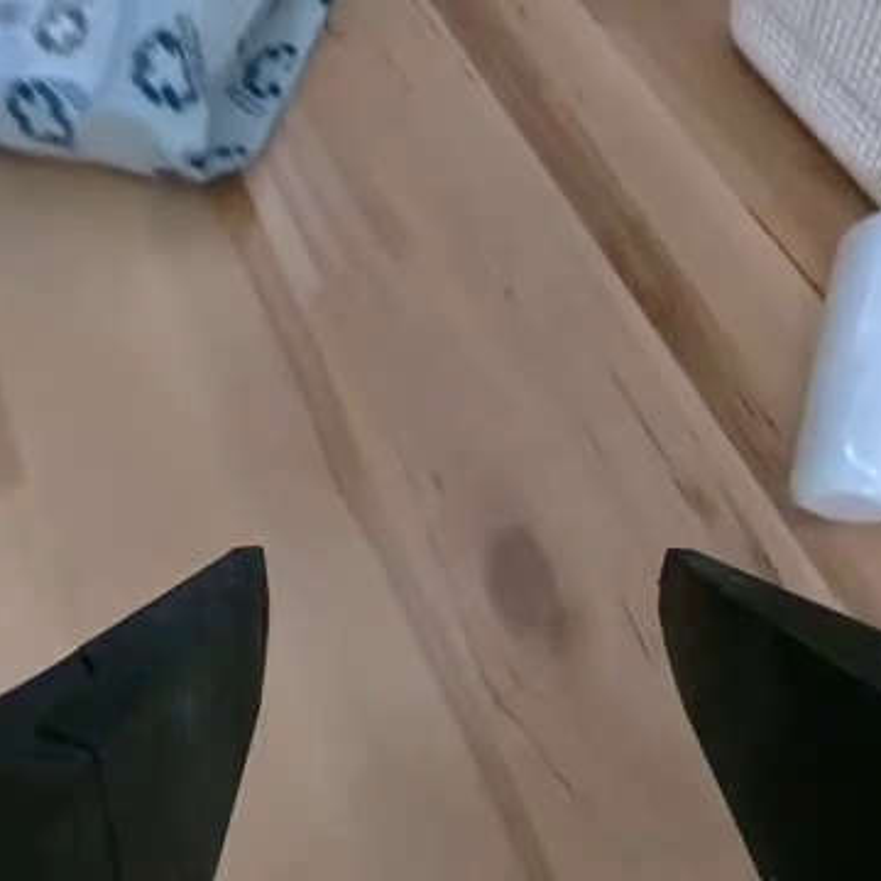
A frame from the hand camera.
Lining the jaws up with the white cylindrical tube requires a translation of 10.1 centimetres right and 0.6 centimetres up.
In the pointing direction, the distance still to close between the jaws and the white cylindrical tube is 8.5 centimetres.
